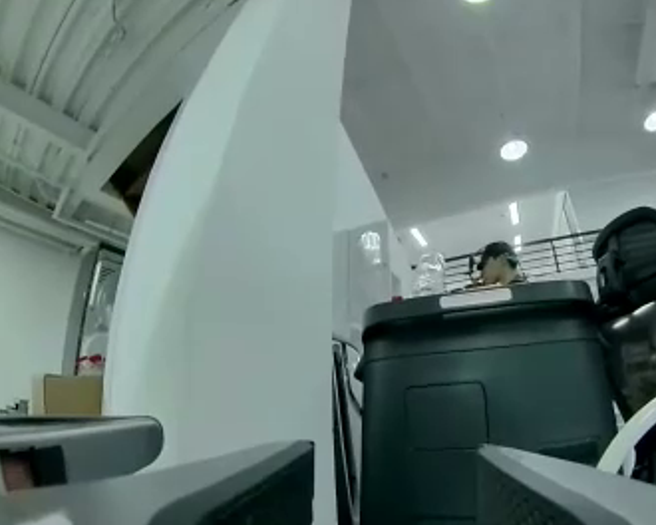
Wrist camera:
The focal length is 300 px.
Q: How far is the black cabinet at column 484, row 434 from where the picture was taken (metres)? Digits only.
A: 0.4
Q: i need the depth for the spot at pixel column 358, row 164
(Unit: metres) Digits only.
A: 3.2
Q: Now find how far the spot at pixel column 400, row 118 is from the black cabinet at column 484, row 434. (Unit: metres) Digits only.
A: 5.2
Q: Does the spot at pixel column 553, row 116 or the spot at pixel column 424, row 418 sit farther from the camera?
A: spot at pixel column 553, row 116
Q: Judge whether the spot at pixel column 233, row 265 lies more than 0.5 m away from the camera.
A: No.
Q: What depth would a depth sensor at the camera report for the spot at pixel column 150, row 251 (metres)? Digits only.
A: 0.4
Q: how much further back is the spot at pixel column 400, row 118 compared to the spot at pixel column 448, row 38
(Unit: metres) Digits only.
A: 1.3
